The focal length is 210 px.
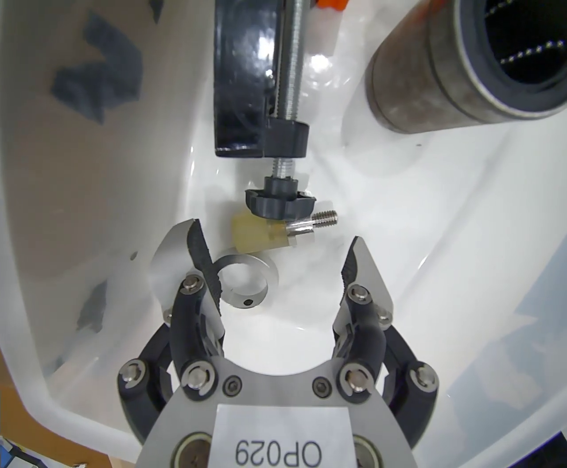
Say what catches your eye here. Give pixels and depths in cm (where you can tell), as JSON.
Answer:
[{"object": "grey sleeve", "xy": [420, 80], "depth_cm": 6.7}, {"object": "metal ring", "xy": [247, 279]}]

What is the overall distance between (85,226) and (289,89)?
0.293 feet

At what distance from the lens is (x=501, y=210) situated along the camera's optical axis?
0.422ft

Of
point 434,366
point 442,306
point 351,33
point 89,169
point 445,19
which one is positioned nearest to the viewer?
point 445,19

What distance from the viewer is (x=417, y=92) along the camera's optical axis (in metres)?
0.072

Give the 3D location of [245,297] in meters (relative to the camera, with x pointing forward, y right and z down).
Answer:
(0.164, -0.021, 0.048)

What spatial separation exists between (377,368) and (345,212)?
0.092 m

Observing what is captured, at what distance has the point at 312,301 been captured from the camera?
163mm

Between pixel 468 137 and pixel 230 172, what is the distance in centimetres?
14.1

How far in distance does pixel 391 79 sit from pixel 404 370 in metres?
0.112

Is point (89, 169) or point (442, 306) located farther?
point (442, 306)

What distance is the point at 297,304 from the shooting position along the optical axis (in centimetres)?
16.5

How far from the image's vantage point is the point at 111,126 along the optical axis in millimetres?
71

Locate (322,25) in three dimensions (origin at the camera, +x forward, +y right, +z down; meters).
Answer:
(0.100, 0.025, -0.104)

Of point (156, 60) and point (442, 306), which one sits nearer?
point (156, 60)

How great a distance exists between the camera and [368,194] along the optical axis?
0.429 feet

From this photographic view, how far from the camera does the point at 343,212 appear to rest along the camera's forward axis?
0.136 metres

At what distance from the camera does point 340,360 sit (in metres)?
0.066
